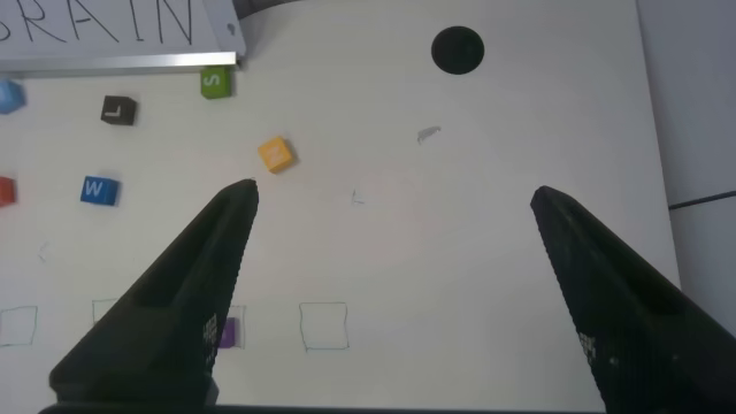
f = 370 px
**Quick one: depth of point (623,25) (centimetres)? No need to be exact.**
It's 41 centimetres away.

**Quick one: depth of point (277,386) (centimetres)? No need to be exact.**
Its depth is about 38 centimetres.

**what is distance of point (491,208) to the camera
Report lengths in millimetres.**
Maybe 394 millimetres.

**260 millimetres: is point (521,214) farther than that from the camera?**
yes

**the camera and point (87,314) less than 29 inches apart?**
yes

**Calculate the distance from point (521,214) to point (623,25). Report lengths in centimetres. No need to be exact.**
Around 24 centimetres, point to point.

